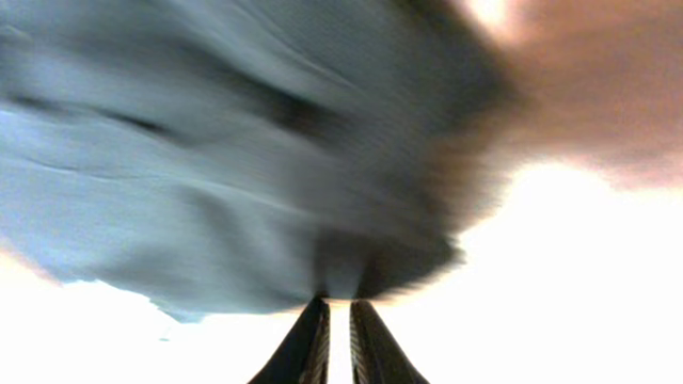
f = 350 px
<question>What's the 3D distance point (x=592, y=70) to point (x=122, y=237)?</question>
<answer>13.5cm</answer>
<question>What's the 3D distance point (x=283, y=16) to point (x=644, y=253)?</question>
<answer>9.2cm</answer>
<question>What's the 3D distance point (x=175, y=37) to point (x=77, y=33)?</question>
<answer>2.4cm</answer>
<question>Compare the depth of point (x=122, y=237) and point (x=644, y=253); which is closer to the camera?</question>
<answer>Point (x=644, y=253)</answer>
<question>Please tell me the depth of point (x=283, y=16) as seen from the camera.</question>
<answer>6.6cm</answer>
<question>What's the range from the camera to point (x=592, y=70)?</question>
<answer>6.1cm</answer>
